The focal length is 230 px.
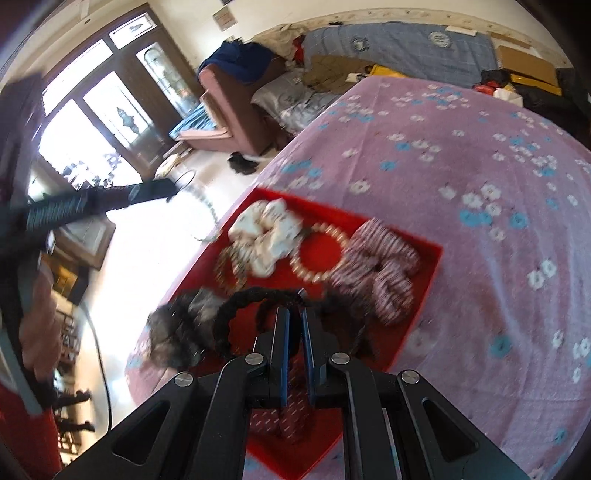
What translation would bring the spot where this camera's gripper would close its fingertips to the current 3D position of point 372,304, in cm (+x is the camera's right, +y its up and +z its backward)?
(6.3, -0.3, -4.1)

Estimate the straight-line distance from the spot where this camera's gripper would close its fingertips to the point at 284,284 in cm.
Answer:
10.9

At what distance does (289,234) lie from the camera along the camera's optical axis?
0.776ft

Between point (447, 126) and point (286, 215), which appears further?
point (447, 126)

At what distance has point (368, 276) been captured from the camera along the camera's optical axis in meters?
0.19

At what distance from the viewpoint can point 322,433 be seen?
0.15 meters

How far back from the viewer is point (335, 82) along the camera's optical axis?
3.910 feet

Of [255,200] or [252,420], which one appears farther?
[255,200]

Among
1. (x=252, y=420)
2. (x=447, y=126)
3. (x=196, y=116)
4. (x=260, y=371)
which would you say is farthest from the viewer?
(x=196, y=116)

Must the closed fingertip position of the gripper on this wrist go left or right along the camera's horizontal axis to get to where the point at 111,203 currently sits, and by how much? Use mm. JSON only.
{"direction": "left", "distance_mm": 94}

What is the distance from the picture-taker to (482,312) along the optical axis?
15.1cm

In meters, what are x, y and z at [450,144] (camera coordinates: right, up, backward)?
(0.245, 0.172, -0.257)

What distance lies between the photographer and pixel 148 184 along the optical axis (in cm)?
12.5

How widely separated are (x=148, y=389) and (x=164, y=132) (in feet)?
11.70

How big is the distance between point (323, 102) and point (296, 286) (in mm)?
1358

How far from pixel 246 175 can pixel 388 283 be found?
1787mm

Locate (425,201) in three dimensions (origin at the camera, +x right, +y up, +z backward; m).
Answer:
(0.158, 0.064, -0.231)

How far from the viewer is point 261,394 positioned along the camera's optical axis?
0.205ft

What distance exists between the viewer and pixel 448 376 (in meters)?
0.14

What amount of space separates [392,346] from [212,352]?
0.17m

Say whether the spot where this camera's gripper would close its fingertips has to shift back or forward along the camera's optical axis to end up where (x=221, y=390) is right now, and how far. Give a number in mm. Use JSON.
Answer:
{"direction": "back", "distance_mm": 72}

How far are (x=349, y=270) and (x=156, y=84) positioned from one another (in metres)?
3.67

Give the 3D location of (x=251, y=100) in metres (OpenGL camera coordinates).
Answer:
(-0.301, 1.162, -1.405)

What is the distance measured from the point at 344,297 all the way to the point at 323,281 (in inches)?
1.76

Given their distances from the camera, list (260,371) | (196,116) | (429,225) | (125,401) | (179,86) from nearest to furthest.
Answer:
(260,371) < (429,225) < (125,401) < (196,116) < (179,86)

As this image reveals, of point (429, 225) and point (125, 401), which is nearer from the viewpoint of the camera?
point (429, 225)

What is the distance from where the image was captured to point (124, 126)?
6.977ft
